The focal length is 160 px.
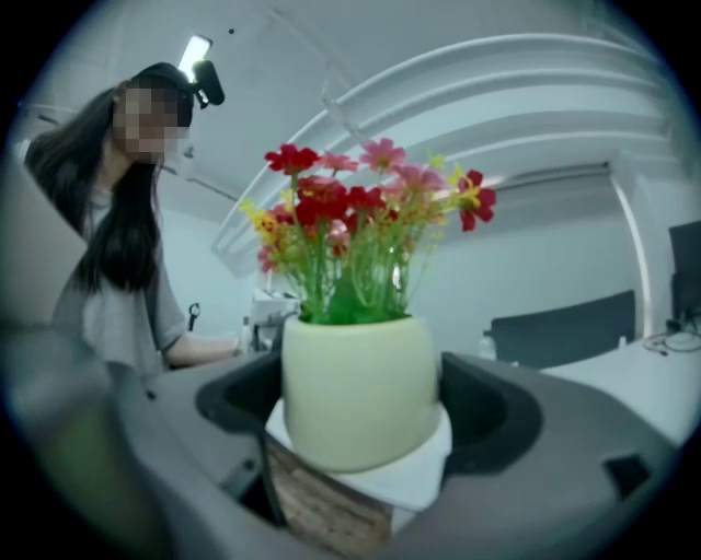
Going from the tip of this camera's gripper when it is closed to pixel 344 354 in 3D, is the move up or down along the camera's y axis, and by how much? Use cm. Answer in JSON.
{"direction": "up", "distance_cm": 2.6}

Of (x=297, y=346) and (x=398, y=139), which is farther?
(x=398, y=139)

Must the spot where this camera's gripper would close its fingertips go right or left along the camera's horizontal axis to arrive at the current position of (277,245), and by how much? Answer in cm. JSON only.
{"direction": "left", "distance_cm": 3.2}

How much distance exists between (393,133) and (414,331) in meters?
1.14

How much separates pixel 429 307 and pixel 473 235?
0.52m

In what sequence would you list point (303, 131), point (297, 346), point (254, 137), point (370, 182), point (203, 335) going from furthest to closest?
point (203, 335)
point (254, 137)
point (370, 182)
point (303, 131)
point (297, 346)

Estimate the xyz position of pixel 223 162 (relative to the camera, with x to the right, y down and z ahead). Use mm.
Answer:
(-2000, -1788, 1864)

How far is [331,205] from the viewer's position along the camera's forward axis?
6.9cm

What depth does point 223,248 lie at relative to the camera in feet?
7.93

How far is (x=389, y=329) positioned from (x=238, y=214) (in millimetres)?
2148

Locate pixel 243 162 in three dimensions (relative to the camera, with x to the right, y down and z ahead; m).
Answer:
(-1.635, -1.726, 1.913)

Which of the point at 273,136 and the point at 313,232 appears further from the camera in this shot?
the point at 273,136

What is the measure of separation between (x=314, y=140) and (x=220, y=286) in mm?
2720

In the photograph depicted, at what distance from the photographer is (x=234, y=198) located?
8.469 feet

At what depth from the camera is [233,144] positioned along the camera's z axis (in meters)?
1.61

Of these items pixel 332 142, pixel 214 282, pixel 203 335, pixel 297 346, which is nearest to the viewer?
pixel 297 346

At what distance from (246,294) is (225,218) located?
5.251 ft

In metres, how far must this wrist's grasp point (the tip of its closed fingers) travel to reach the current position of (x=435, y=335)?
1.01

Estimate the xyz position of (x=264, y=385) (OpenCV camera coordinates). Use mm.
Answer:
(-39, 48, 60)

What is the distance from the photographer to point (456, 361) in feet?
0.21

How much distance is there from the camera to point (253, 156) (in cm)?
184.1

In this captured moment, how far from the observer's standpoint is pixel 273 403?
6.5 centimetres

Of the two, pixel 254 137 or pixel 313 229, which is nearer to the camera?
pixel 313 229

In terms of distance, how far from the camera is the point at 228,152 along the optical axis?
1707 millimetres

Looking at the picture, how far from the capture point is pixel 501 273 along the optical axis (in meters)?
0.74

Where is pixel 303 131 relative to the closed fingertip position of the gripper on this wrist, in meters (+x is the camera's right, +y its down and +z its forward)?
(-0.269, -0.878, 0.628)

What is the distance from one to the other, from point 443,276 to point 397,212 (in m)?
1.02
